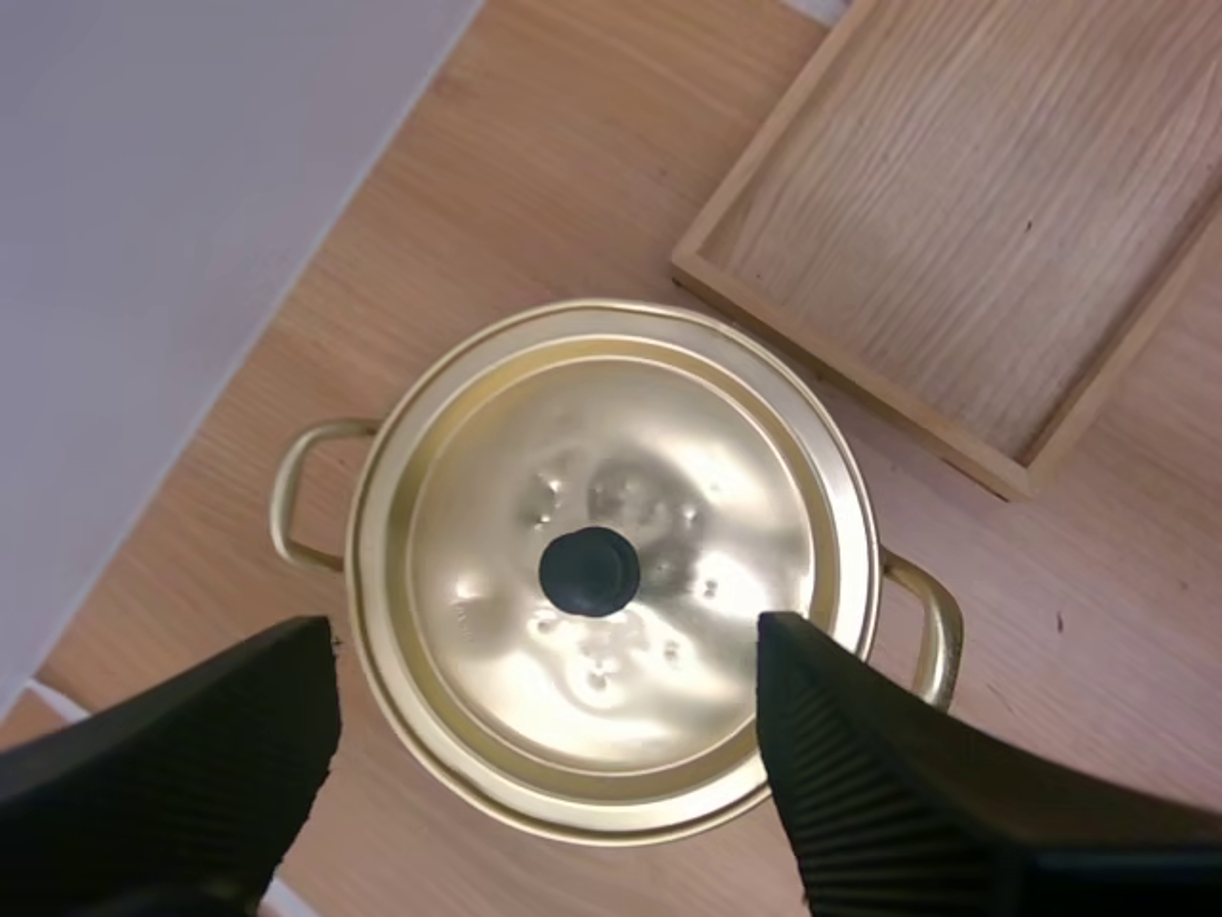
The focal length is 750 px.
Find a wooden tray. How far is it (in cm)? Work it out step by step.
Pixel: (961, 220)
Opposite edges: (815, 53), (1179, 295)
Apparent size = sqrt((1179 - 815)^2 + (295 - 53)^2) = 437 px
True size ≈ 15.8 cm
Distance from the camera = focal length * true size / apparent size = 750 * 15.8 / 437 = 27.1 cm
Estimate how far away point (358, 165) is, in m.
0.336
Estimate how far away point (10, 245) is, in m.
0.366
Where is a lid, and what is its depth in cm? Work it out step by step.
Pixel: (608, 482)
Opposite edges: (451, 785), (759, 345)
Apparent size = sqrt((759 - 451)^2 + (785 - 345)^2) = 537 px
True size ≈ 16.9 cm
Distance from the camera = focal length * true size / apparent size = 750 * 16.9 / 537 = 23.6 cm
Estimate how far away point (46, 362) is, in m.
0.355
